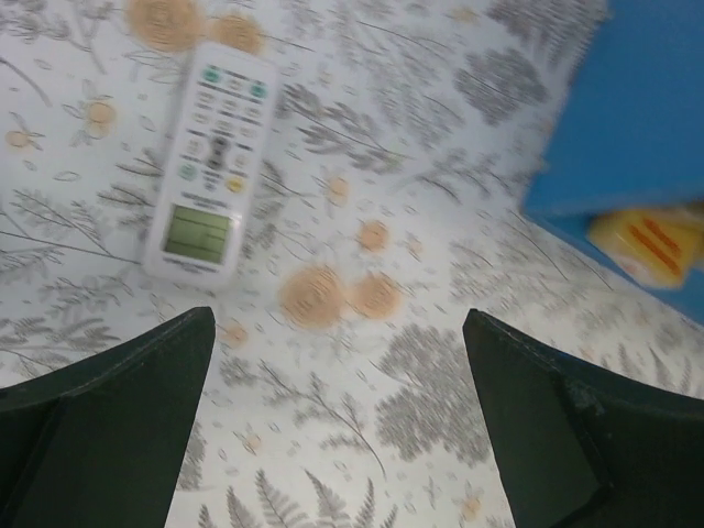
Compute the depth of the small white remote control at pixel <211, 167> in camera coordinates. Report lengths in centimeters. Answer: About 22.8 centimeters.
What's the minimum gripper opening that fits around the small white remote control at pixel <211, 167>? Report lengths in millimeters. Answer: About 47 millimeters across.
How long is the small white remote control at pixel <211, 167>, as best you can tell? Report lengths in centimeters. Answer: Roughly 12.9 centimeters at its longest.
